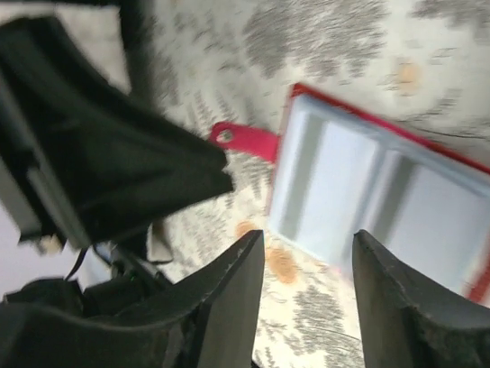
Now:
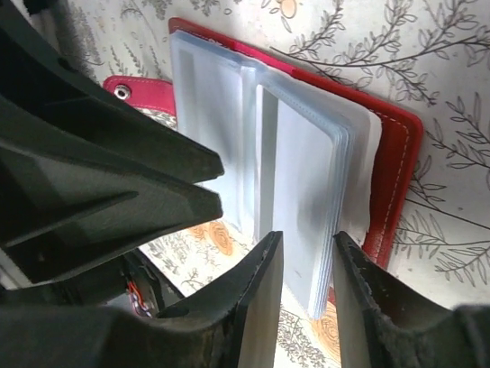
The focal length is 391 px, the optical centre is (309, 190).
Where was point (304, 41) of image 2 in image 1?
[417, 114]
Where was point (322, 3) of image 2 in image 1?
[438, 89]
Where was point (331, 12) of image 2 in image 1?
[443, 96]
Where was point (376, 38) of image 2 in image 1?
[479, 119]
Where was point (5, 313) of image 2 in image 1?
on the gripper
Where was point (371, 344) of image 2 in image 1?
on the gripper
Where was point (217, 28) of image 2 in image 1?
[329, 93]
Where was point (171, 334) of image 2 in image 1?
on the gripper
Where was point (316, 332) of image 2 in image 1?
hidden
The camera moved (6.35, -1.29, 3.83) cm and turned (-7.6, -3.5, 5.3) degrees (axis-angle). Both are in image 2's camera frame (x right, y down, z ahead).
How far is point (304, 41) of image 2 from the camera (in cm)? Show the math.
Match in image 1: (417, 114)
Lens distortion: small
With the camera's turn undone = (417, 114) rotated by (7.6, 3.5, -5.3) degrees = (437, 45)
Shift in x = 437 − 304 = 133 px
Pixels from centre = 437 − 309 = 128 px
Depth = (focal length × move right − pixels from centre × move ahead) / shift = (391 × 6.35 − 128 × 3.83) / 133 = (2482.85 − 490.24) / 133 = 1992.61 / 133 = 15.0 cm
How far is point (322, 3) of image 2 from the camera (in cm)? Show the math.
Match in image 1: (438, 89)
Lens distortion: small
With the camera's turn undone = (438, 89) rotated by (7.6, 3.5, -5.3) degrees = (459, 15)
Shift in x = 459 − 322 = 137 px
Pixels from centre = 459 − 309 = 150 px
Depth = (focal length × move right − pixels from centre × move ahead) / shift = (391 × 6.35 − 150 × 3.83) / 137 = (2482.85 − 574.5) / 137 = 1908.35 / 137 = 13.9 cm
